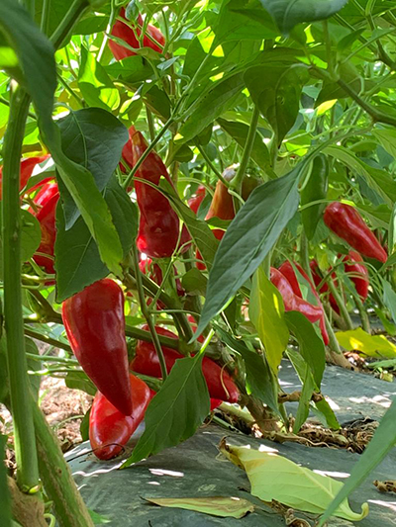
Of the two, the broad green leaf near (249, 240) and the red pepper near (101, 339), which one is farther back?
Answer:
the red pepper
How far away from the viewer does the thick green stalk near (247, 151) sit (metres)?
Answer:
approx. 0.879 metres
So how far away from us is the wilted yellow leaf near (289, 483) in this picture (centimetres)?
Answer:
approx. 81.3 centimetres
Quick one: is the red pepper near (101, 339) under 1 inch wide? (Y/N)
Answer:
N
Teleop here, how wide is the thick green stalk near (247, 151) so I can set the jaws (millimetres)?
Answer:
approx. 7 millimetres
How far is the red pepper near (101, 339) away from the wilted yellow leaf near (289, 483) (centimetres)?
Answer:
approx. 19.6 centimetres
